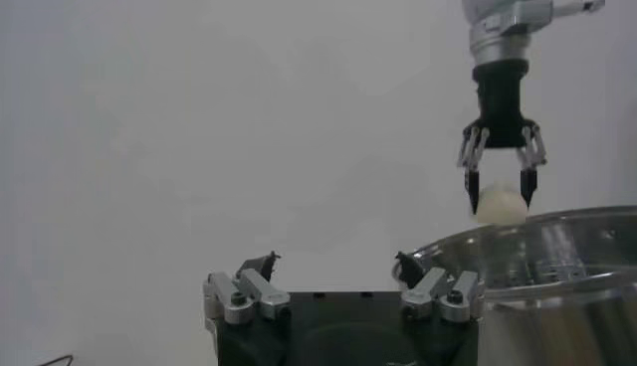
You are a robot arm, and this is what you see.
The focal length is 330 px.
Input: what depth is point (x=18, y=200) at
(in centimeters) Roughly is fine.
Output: Around 64 centimeters.
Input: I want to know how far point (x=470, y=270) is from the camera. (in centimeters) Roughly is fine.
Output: About 48 centimeters.
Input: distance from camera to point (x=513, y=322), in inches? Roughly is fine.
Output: It's roughly 10 inches from the lens.
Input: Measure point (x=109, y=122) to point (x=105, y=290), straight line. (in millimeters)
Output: Approximately 339 millimeters.
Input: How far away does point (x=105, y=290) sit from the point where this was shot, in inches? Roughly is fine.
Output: Around 26 inches.
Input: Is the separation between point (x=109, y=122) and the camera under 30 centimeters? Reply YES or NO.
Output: NO.
